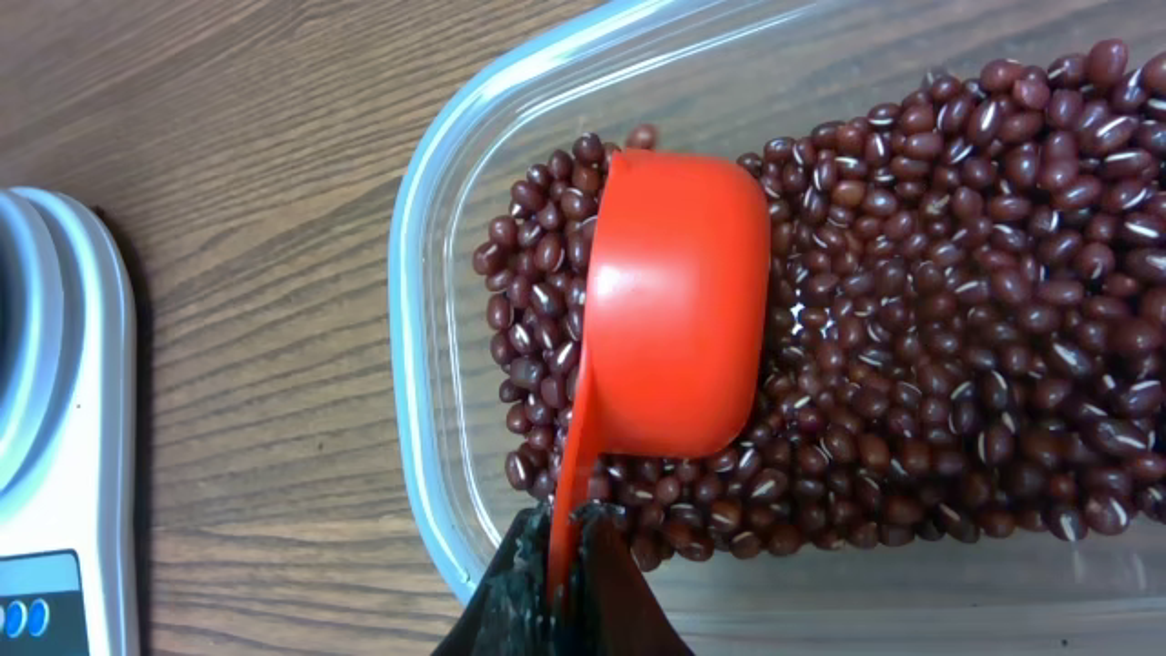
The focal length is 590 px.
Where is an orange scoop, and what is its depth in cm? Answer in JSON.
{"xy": [678, 276], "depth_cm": 9.6}
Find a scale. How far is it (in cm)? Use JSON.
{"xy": [66, 294], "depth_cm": 23.0}
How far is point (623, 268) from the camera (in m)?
0.096
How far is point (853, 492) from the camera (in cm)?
11.8
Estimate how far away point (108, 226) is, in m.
0.275
